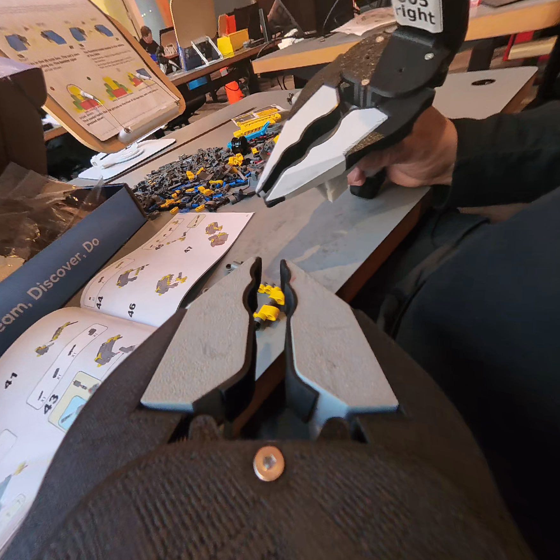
Question: Tell me the distance from the viewpoint to the printed sheet at x=82, y=61. I need it in cm.
Answer: 49.4

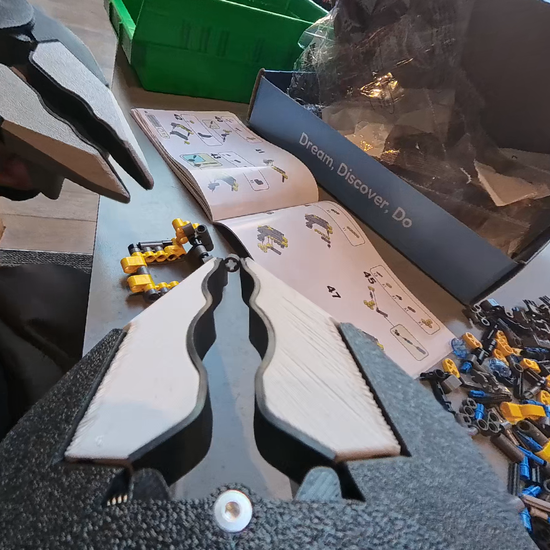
Question: Tell me the distance from the viewpoint to the grey table at x=109, y=225. I need it in cm.
Answer: 23.8

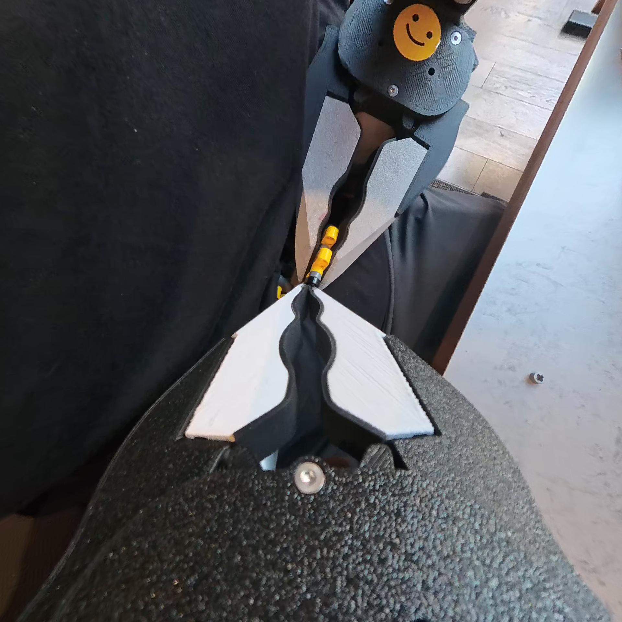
Question: Tell me the distance from the viewpoint to the point at x=596, y=283. I need it in cm.
Answer: 18.9

